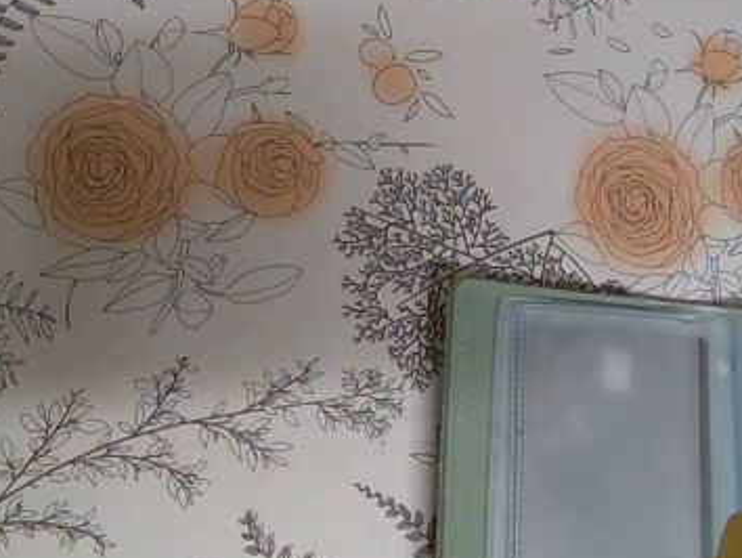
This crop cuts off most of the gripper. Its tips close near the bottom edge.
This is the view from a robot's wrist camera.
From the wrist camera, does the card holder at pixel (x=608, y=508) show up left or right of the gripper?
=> Right.
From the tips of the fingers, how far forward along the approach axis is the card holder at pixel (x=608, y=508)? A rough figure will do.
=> 9 centimeters.
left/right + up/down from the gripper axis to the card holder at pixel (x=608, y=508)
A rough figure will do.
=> 8 centimeters to the right / 7 centimeters down.
